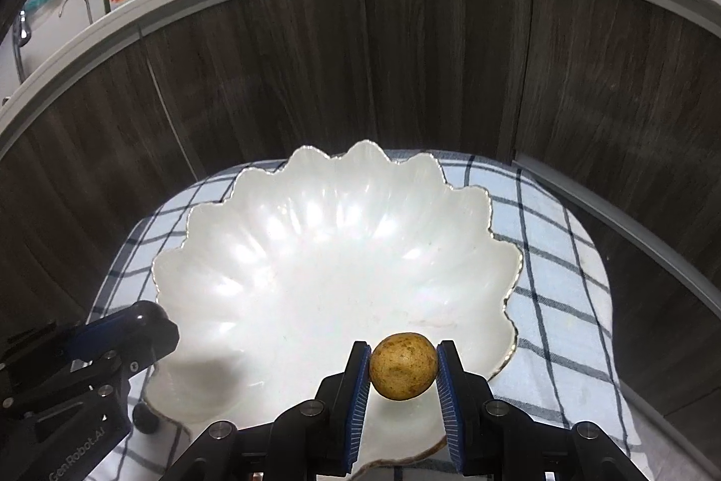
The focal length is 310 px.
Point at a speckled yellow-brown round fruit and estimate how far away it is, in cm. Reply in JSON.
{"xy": [404, 366], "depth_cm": 10.4}
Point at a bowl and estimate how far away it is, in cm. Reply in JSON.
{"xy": [319, 262], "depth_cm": 27.0}
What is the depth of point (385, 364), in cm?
10.5
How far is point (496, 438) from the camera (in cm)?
6.7
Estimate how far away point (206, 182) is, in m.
0.378
